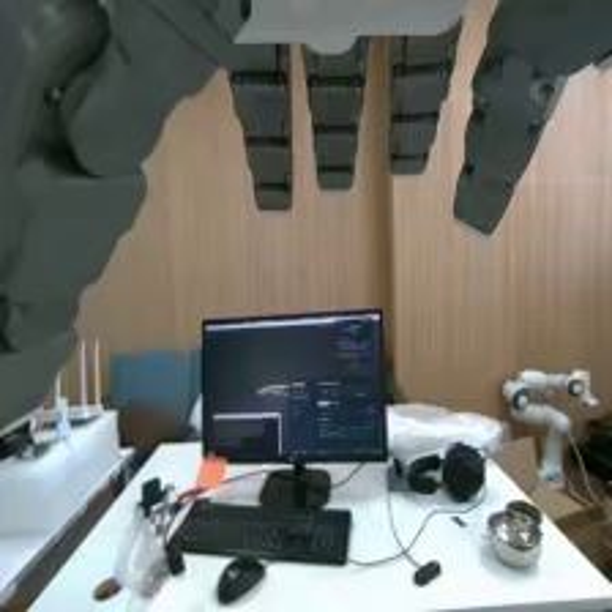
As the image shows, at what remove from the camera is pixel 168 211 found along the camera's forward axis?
2732 millimetres

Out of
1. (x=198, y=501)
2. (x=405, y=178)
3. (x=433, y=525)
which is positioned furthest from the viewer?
(x=405, y=178)

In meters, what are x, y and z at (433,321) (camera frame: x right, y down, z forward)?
(0.861, 0.087, 2.616)

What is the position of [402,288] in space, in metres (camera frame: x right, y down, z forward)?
(0.646, -0.085, 2.603)

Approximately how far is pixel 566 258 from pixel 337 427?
8.280 ft

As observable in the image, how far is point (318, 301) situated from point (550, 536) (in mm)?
2020

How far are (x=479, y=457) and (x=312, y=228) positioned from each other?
1935 millimetres

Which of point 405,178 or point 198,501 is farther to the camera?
point 405,178

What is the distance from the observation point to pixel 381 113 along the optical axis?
2.748 metres

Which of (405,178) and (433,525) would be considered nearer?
(433,525)

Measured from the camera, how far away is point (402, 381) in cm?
262.1

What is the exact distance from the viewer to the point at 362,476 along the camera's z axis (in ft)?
3.783

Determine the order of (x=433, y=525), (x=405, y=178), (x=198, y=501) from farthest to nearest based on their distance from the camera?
(x=405, y=178) → (x=198, y=501) → (x=433, y=525)

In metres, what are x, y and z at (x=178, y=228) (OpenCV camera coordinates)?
(-0.959, -0.422, 2.737)

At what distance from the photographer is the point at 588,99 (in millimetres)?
2712

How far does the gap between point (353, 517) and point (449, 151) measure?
221.2 cm

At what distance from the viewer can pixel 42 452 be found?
3.441ft

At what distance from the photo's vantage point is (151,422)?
212.9 centimetres

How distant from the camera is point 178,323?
276.0cm

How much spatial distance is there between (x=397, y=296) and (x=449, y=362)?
1.675ft

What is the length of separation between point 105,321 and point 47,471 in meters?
1.942

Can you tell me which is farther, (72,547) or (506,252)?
(506,252)

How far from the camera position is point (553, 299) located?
273.8 cm
